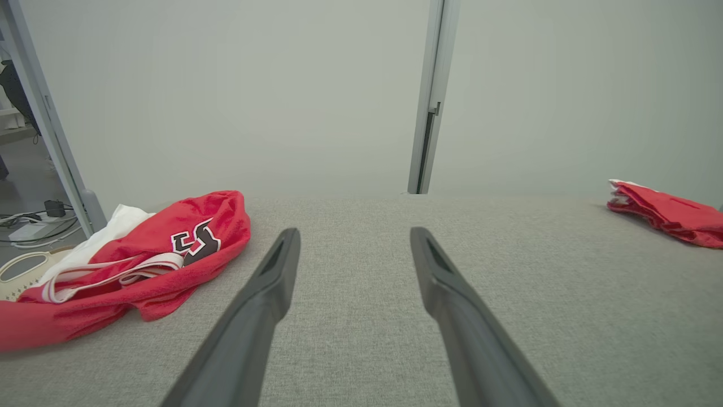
Give me the depth of the spot at x=352, y=161. Give it in centimeters. Roughly is fine. Reply in plain English.
=> About 79 centimeters from the camera.
closer to camera: the spot at x=235, y=169 or the spot at x=657, y=235? Reply in plain English.
=> The spot at x=657, y=235 is closer.
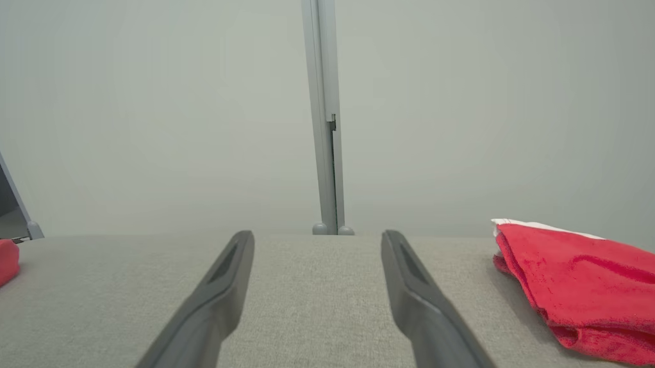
Give me the depth of the spot at x=18, y=310. Give it in centimeters. Roughly is fine. Reply in plain English.
=> About 31 centimeters from the camera.
closer to camera: the spot at x=14, y=364 or the spot at x=585, y=159? Reply in plain English.
=> The spot at x=14, y=364 is closer.
